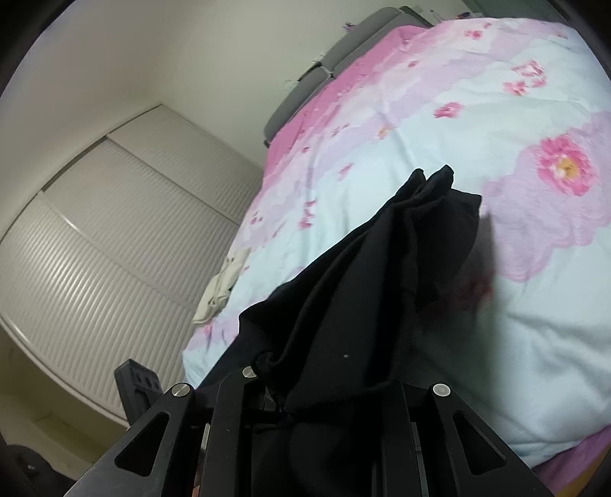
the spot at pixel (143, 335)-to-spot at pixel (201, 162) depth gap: 88.4 cm
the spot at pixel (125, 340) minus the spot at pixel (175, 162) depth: -77.9 cm
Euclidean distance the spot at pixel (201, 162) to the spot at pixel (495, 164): 240.6 cm
